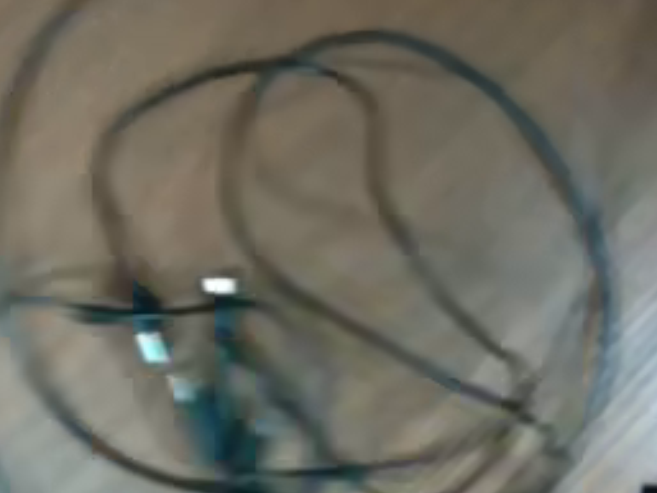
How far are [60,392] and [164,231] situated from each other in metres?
0.080

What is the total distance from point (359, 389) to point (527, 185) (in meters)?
0.110

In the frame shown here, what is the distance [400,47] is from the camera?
1.131 ft

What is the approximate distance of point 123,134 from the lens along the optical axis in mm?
335

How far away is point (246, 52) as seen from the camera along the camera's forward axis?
1.111ft

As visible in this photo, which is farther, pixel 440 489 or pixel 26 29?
pixel 440 489

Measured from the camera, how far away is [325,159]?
0.343 m

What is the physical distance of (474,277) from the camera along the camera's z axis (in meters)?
0.351

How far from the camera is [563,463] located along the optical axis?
358 mm

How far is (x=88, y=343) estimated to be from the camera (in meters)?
0.336

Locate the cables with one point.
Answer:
(205, 404)

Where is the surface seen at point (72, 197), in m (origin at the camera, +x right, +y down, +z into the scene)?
(-0.106, -0.020, 0.333)

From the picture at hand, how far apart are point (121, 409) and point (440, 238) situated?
0.150 metres

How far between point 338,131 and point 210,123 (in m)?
0.053

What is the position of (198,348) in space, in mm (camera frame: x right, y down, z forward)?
(-54, 42, 341)

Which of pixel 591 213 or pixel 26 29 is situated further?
pixel 591 213

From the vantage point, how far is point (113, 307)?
13.26 inches
